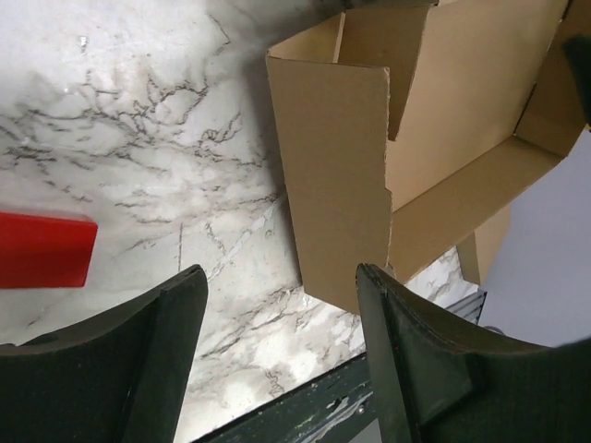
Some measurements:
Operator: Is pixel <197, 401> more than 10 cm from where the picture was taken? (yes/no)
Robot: yes
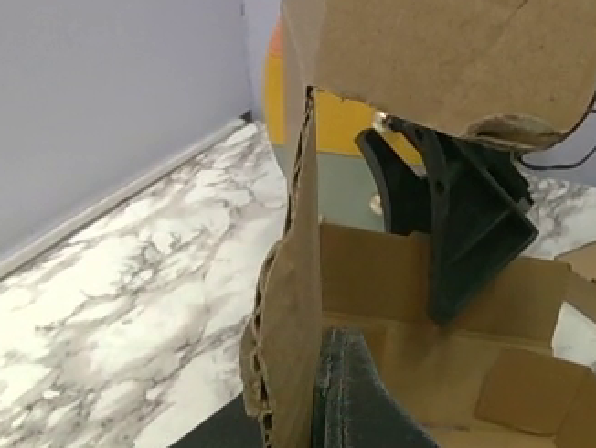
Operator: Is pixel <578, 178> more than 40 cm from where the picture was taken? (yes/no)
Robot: yes
